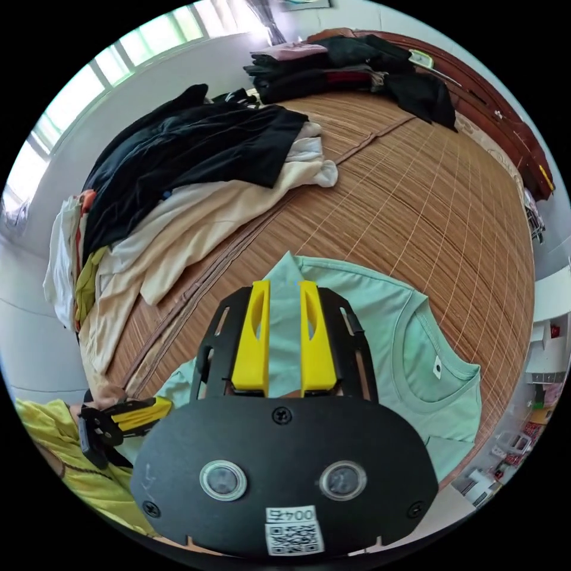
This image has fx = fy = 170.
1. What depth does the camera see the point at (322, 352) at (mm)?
71
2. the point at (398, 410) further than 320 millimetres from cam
Nope
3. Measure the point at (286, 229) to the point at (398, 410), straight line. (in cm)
31.5
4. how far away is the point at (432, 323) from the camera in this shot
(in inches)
7.1
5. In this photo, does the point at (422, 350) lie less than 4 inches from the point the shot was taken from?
Nope
